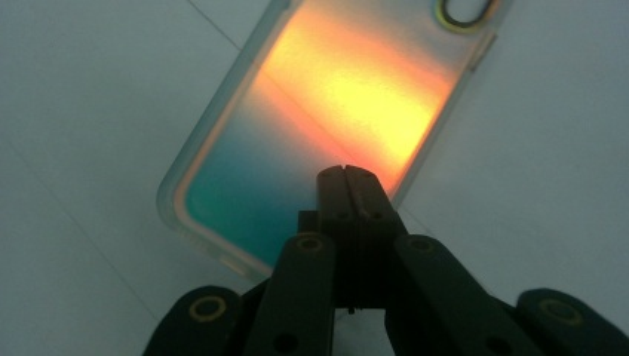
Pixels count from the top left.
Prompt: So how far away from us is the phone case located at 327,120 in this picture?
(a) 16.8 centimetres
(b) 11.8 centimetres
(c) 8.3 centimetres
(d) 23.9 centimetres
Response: b

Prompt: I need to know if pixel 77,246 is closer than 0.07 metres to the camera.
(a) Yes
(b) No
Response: b

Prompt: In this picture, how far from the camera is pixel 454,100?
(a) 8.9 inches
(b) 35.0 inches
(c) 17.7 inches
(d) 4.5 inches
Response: d

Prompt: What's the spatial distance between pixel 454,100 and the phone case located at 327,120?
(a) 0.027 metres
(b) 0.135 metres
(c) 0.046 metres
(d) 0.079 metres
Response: c

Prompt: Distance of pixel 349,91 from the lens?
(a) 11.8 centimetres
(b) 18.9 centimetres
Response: a

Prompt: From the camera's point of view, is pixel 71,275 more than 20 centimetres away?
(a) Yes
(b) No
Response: b

